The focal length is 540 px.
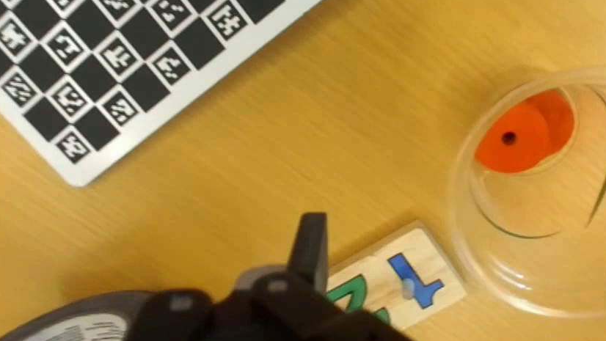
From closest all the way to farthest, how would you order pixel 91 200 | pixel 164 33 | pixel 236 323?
pixel 236 323, pixel 164 33, pixel 91 200

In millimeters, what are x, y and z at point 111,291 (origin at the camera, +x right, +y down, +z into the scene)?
(-120, 77, 363)

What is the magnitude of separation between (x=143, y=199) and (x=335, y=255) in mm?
119

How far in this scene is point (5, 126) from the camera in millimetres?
333

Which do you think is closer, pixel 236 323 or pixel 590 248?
pixel 236 323

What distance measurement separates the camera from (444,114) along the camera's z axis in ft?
0.930

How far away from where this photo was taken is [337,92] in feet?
0.951

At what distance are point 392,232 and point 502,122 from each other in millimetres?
98

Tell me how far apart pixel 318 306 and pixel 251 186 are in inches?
8.42

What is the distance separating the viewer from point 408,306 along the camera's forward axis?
31.6 cm

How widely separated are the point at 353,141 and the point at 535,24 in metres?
0.113

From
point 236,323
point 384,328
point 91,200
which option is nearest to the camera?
point 384,328

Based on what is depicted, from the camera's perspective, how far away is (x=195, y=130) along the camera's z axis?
1.026 ft

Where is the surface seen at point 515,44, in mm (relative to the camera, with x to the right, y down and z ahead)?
(109, -65, 264)

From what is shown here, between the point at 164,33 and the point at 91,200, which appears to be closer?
the point at 164,33

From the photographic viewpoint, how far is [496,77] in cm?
27.1

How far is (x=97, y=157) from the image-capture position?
0.319 metres

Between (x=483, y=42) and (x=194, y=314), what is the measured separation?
8.52 inches

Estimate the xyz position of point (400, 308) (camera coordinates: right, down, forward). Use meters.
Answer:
(0.058, 0.082, 0.318)

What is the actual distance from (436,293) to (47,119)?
0.240 m

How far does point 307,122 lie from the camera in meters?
0.299

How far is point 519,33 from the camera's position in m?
0.262
